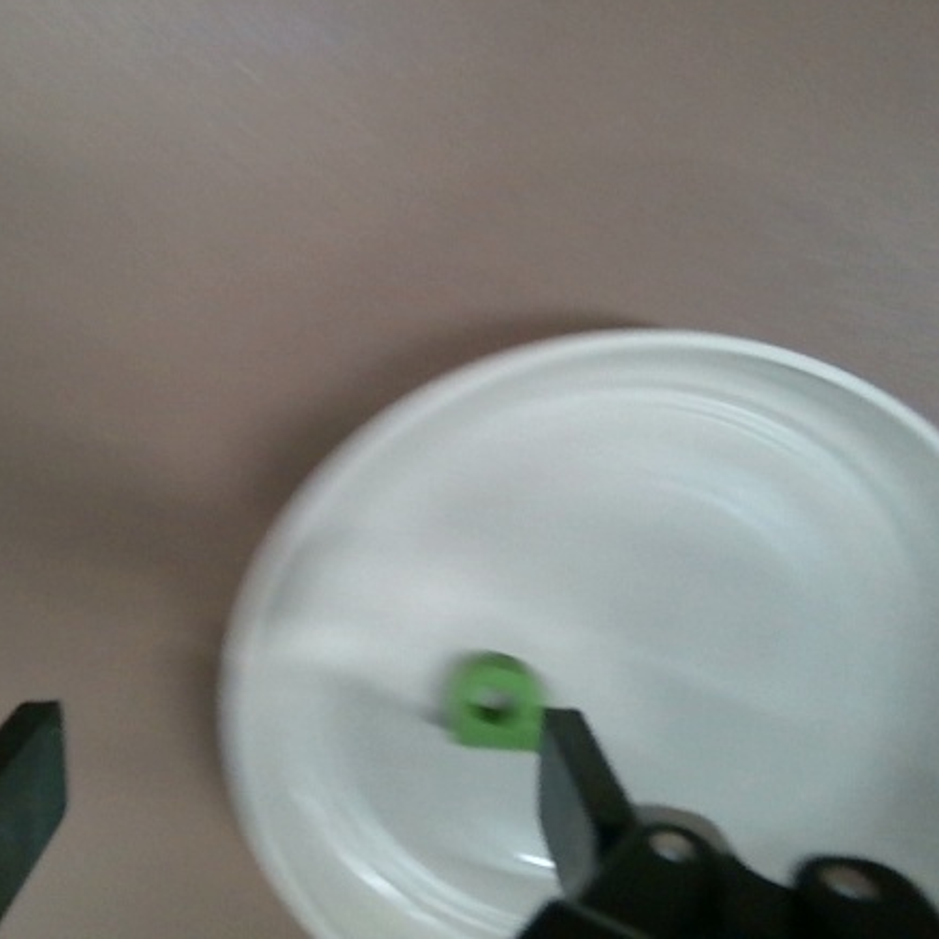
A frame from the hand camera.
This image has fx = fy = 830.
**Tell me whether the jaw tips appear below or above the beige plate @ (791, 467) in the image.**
Below.

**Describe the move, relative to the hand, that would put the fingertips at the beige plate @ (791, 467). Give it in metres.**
Right: 0.116m / up: 0.045m / forward: 0.043m.

